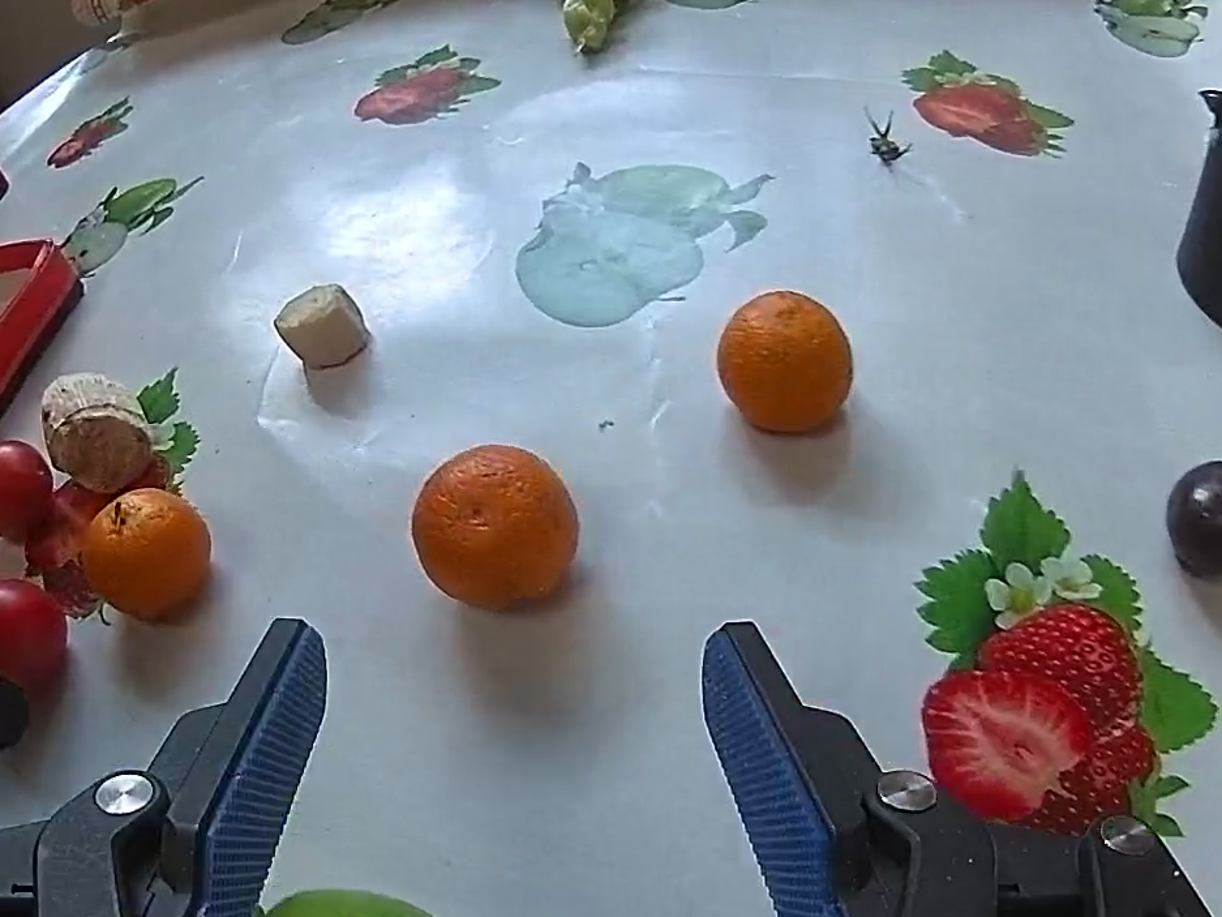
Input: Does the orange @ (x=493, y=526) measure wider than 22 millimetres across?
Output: yes
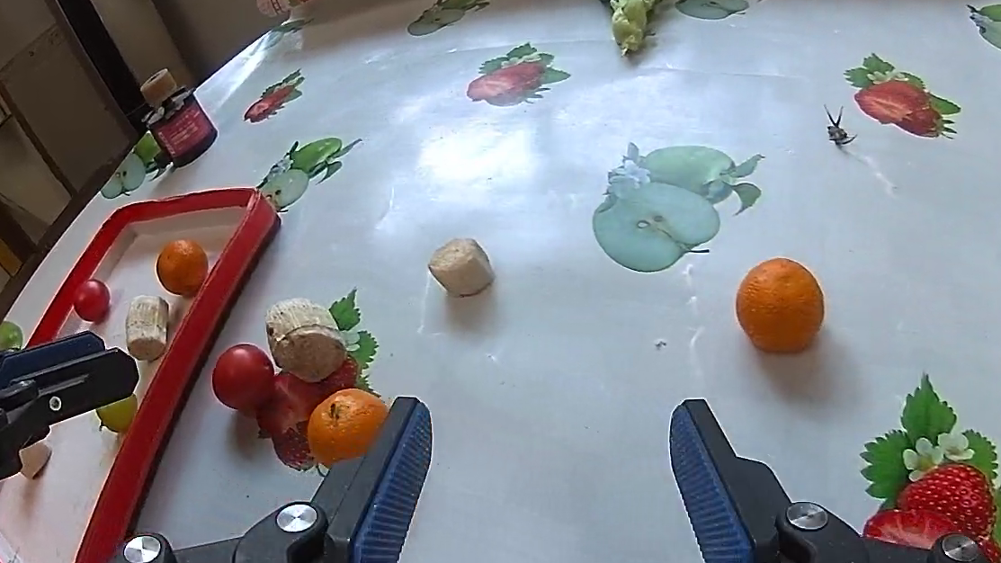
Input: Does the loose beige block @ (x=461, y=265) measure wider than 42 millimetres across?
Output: no
